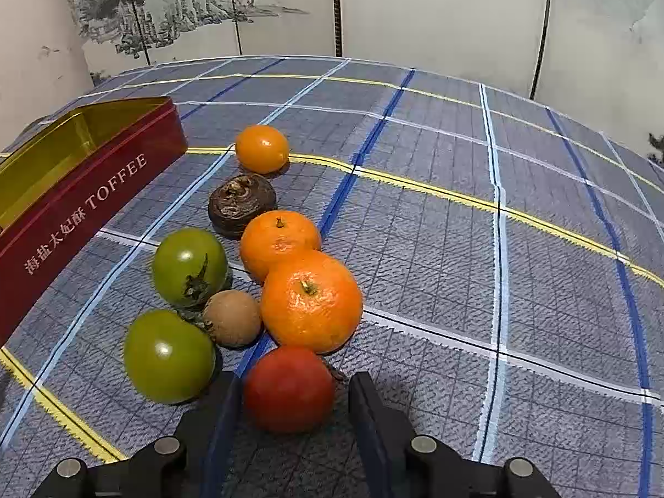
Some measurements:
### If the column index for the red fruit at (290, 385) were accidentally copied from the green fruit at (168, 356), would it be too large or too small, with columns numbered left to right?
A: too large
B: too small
B: too small

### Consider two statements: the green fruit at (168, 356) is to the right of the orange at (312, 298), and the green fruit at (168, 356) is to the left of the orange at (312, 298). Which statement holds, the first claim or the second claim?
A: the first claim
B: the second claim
B: the second claim

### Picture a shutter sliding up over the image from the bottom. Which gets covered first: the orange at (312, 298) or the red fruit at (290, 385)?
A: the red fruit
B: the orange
A: the red fruit

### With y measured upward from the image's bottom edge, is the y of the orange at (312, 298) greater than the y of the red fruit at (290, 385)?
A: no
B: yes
B: yes

